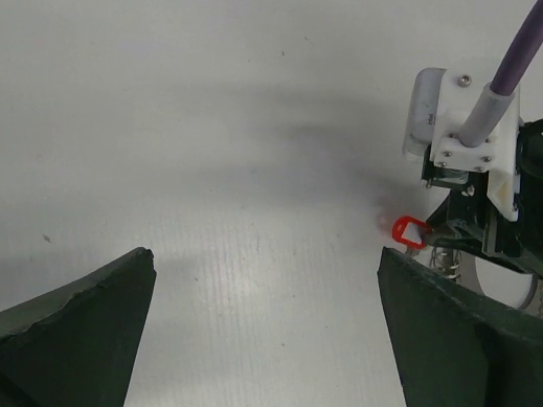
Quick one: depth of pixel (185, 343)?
Depth: 9.9 in.

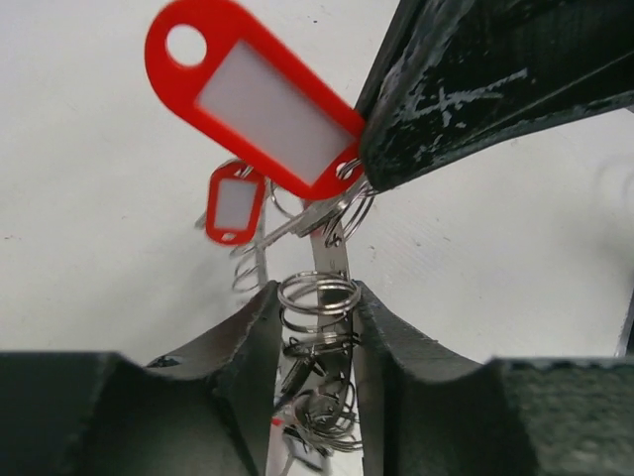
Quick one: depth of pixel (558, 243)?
Depth: 14.6 in.

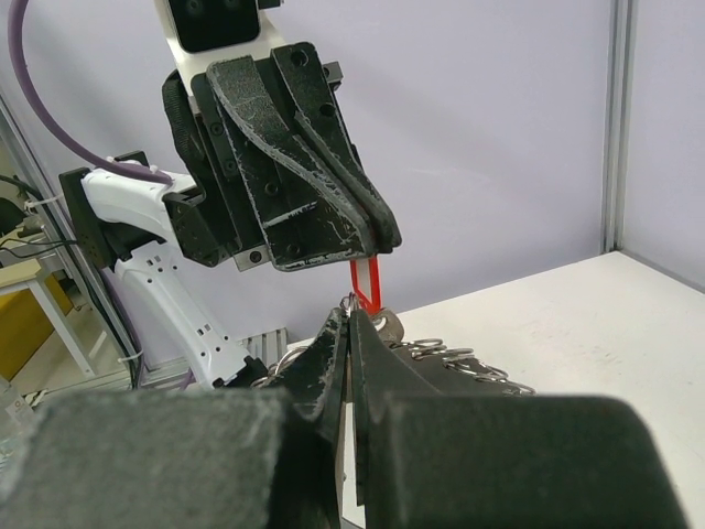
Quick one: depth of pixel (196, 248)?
Depth: 13.1 in.

